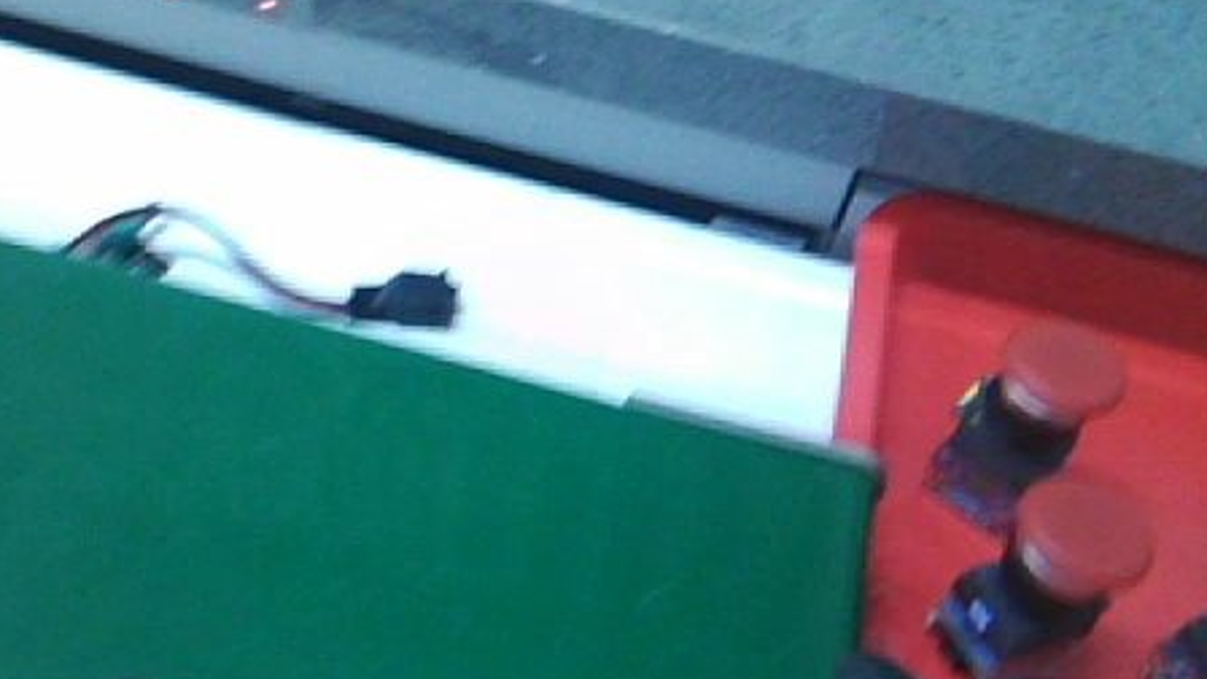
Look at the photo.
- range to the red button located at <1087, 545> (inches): 15
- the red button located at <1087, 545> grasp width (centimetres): 4
